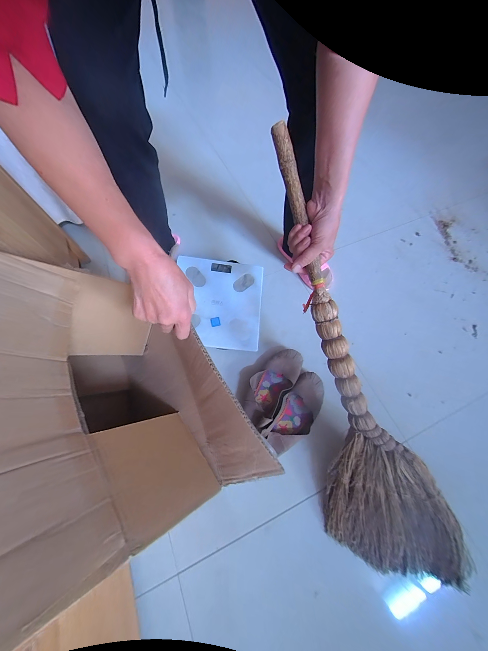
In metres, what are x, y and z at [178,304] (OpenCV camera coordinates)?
(-0.090, -0.029, 0.295)

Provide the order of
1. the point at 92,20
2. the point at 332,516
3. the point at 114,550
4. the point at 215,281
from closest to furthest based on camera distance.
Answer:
the point at 114,550 < the point at 92,20 < the point at 332,516 < the point at 215,281

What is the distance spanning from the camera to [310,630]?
0.39 metres

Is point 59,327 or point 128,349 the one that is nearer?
point 59,327

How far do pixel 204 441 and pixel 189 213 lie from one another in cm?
81.2

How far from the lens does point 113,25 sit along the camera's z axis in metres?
0.31

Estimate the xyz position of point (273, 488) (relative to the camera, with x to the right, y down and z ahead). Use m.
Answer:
(0.072, 0.392, 0.516)

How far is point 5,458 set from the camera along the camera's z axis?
233 millimetres

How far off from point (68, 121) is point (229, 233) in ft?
2.13

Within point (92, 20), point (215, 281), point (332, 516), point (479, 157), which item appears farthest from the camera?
point (479, 157)

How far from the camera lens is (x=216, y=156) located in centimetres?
97.0

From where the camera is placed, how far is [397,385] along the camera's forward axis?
0.63 metres

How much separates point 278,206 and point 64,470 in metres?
0.95

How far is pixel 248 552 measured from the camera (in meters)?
0.46

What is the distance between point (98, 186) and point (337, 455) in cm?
58.6

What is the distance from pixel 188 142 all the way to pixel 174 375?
1.05m

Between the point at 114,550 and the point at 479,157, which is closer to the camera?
the point at 114,550

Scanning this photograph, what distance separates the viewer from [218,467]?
383 mm

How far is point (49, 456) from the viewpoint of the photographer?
263 mm

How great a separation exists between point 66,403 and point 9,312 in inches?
5.96

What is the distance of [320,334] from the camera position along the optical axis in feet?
1.36

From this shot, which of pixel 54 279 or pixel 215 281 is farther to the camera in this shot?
pixel 215 281

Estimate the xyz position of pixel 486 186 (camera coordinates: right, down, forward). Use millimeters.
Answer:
(1015, -581, 894)
